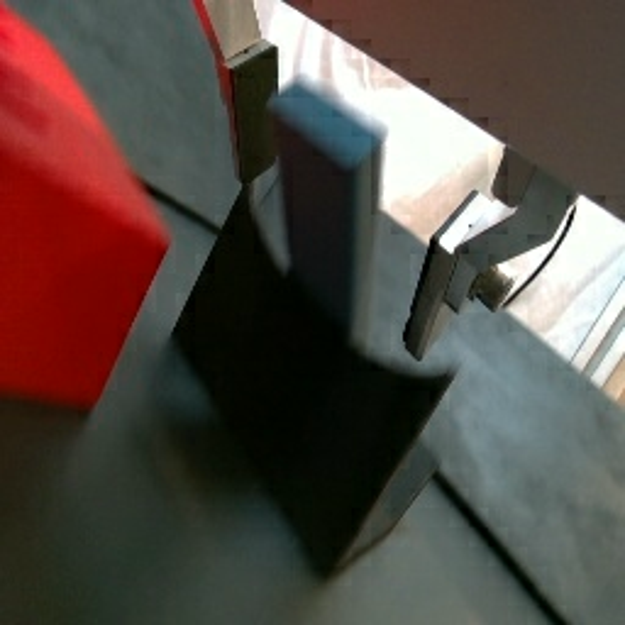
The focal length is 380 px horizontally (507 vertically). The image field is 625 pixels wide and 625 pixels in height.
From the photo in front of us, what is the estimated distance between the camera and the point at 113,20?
0.356 metres

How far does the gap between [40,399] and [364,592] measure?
5.02 inches

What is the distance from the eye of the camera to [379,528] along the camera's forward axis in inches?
7.22

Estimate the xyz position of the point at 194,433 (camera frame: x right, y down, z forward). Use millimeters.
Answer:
(-44, 35, 152)

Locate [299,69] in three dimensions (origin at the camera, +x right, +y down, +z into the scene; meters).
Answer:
(-0.013, -0.386, 0.798)

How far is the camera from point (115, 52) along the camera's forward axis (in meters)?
0.356

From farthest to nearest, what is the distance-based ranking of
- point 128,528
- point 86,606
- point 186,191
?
point 186,191 → point 128,528 → point 86,606

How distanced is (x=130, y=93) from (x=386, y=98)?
0.463m

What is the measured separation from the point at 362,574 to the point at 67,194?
149 mm

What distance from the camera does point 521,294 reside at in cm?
53.8

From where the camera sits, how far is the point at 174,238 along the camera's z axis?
338 mm

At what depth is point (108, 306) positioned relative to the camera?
0.113 m

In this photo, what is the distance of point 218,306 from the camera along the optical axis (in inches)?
7.34

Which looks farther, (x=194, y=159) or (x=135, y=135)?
(x=194, y=159)

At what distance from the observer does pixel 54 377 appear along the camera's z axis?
111 mm

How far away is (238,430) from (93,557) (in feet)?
0.274

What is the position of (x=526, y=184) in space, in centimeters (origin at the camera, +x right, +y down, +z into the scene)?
(5.2, -2.3, 8.9)

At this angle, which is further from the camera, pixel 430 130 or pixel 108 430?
pixel 430 130

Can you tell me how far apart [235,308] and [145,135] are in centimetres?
26.9

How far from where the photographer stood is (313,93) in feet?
0.414

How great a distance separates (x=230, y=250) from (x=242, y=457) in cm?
7.4

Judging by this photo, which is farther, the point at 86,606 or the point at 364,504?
the point at 364,504

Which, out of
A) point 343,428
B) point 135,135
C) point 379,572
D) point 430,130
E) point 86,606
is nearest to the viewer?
point 86,606
